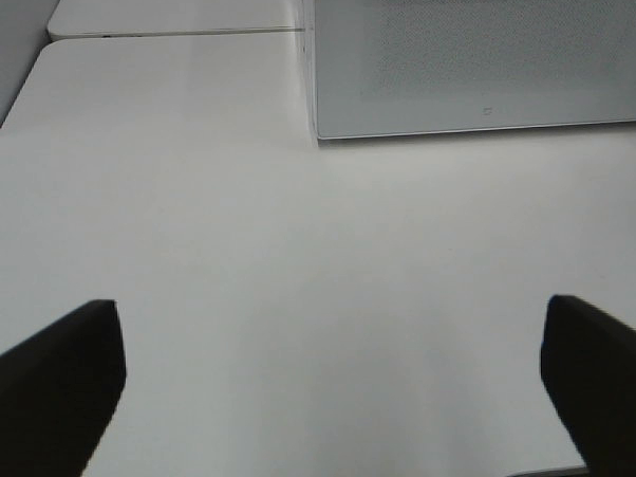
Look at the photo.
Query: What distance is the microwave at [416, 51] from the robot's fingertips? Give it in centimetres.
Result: 35.2 cm
